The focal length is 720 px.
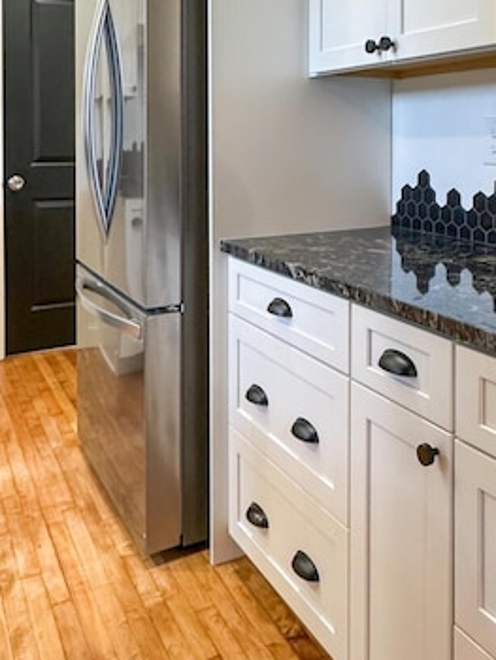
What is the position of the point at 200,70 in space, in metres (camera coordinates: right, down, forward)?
(-0.13, -0.73, 1.96)

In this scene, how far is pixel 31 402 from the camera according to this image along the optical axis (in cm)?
367

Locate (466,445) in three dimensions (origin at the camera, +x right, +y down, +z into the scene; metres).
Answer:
(0.35, 0.18, 1.12)

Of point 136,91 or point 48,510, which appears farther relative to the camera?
point 48,510

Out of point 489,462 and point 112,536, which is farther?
point 112,536

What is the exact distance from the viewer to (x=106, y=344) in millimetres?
2453

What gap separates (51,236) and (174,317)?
8.04 feet

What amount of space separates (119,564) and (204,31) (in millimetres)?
1537

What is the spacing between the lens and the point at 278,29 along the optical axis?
194 cm

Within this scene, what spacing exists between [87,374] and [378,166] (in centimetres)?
131

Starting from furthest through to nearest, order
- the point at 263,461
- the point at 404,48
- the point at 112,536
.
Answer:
the point at 112,536, the point at 263,461, the point at 404,48

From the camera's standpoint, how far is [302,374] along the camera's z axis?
163cm

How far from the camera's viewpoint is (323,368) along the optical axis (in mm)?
1540

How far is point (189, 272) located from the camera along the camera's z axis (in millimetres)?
2075

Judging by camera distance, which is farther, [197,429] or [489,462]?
[197,429]

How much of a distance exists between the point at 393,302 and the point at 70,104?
349 cm

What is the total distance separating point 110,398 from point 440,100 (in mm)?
1406

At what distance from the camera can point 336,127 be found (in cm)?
207

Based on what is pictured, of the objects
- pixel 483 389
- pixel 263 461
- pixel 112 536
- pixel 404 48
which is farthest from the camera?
pixel 112 536

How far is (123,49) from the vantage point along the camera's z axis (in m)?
2.06

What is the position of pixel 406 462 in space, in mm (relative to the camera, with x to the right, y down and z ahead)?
(288, 230, 1297)

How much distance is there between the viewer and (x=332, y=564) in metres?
1.61

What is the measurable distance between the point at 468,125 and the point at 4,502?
1979mm
